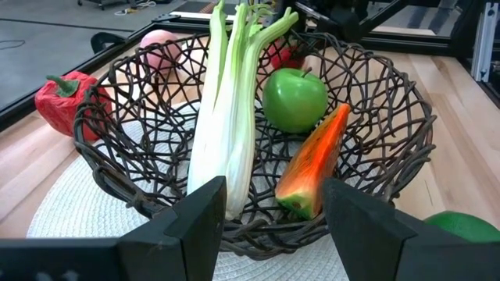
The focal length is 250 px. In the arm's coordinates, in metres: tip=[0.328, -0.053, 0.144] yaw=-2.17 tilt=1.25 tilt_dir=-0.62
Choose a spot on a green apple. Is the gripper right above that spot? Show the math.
Green apple: at (294, 98)
Spot straight below the gripper: (264, 254)
Offset right in the picture ≈ 0.041 m
Offset up in the picture ≈ 0.184 m
Picture right, in the arm's axes = (cos(yaw), sin(yaw)) = (cos(-2.17), sin(-2.17)) = (-0.564, -0.826)
Picture up, in the arm's axes = (-sin(yaw), cos(yaw)) = (0.826, -0.564)
Move = offset right · picture right + offset up · picture up = 0.041 · (-0.564, -0.826) + 0.184 · (0.826, -0.564) = (0.129, -0.138) m
Target = tip + move = (0.328, -0.053) + (0.129, -0.138) = (0.457, -0.191) m
Distance to move = √(0.129² + (-0.138)²) = 0.189 m
Lined up (within 0.02 m)? 0.189 ≥ 0.02, so no
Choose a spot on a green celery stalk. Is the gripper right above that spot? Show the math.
Green celery stalk: at (230, 117)
Spot straight below the gripper: (264, 254)
Offset right in the picture ≈ -0.028 m
Offset up in the picture ≈ 0.117 m
Picture right, in the arm's axes = (cos(yaw), sin(yaw)) = (cos(-2.17), sin(-2.17)) = (-0.564, -0.826)
Picture up, in the arm's axes = (-sin(yaw), cos(yaw)) = (0.826, -0.564)
Move = offset right · picture right + offset up · picture up = -0.028 · (-0.564, -0.826) + 0.117 · (0.826, -0.564) = (0.112, -0.043) m
Target = tip + move = (0.328, -0.053) + (0.112, -0.043) = (0.440, -0.096) m
Distance to move = √(0.112² + (-0.043)²) = 0.120 m
Lined up (within 0.02 m)? 0.120 ≥ 0.02, so no
